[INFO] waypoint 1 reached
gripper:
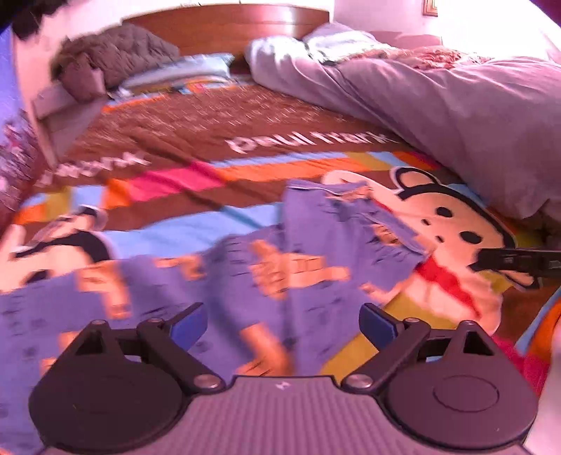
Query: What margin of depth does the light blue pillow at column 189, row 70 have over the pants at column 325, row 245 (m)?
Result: About 0.82 m further away.
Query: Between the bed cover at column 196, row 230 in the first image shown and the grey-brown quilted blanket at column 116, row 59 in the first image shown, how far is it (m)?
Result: Best guess: 1.25 m.
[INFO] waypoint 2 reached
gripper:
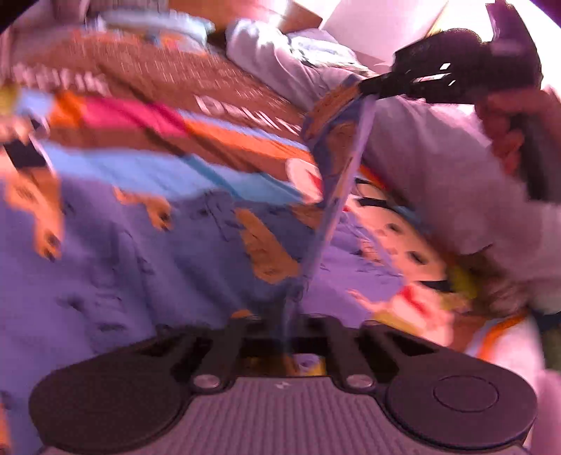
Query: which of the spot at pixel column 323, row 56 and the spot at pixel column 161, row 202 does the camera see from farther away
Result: Farther: the spot at pixel column 323, row 56
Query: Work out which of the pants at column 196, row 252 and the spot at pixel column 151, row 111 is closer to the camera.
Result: The pants at column 196, row 252 are in front.
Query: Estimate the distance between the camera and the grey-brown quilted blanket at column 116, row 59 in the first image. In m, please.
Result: About 0.82 m.
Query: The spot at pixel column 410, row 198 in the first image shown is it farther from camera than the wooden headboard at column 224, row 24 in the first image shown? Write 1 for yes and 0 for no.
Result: 0
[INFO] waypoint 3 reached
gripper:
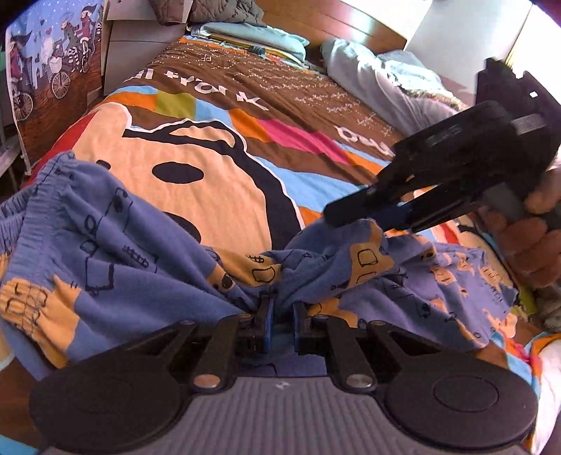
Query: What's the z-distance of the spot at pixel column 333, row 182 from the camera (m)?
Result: Roughly 0.35 m from the viewpoint.
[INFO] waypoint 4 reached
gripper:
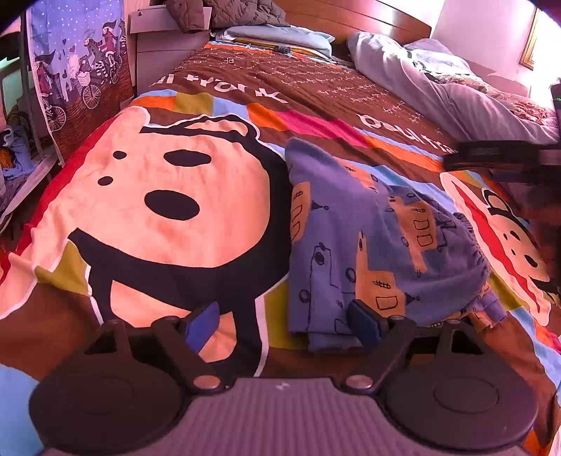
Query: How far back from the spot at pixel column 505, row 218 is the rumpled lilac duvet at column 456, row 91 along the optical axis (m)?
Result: 0.22 m behind.
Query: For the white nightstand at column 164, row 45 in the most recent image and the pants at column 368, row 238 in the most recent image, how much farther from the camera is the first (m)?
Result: The white nightstand at column 164, row 45 in the most recent image is 0.76 m farther back.
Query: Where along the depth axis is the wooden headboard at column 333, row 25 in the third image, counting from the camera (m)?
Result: About 1.29 m.
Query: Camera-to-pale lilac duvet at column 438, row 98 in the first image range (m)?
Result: Somewhere near 0.41 m.
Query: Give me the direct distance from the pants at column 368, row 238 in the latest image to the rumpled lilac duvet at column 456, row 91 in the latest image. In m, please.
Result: approx 0.85 m
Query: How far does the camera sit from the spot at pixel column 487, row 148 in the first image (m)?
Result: 0.33 m or so.
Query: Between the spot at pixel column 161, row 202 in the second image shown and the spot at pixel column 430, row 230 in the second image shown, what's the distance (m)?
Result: ~0.52 m
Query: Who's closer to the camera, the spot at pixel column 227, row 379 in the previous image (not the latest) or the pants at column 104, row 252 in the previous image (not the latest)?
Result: The spot at pixel column 227, row 379 in the previous image (not the latest) is in front.
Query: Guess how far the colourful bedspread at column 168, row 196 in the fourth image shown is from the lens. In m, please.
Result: It's roughly 0.20 m from the lens.
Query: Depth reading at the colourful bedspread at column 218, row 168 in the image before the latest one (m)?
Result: 0.24 m or so.
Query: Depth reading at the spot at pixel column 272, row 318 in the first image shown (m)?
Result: It's about 0.21 m away.
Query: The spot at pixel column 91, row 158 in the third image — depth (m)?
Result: About 0.17 m.
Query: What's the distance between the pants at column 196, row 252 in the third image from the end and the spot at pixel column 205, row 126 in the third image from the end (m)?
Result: Looks like 0.26 m.
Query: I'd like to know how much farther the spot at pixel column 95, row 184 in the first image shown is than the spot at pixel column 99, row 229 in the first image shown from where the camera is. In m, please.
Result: Looks like 0.08 m.
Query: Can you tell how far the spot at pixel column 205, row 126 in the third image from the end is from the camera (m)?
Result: The depth is 0.34 m.
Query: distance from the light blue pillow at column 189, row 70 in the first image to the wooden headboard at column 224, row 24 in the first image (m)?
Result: Looks like 0.52 m.
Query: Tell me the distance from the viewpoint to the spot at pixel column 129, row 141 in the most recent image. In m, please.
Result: It's 0.23 m away.
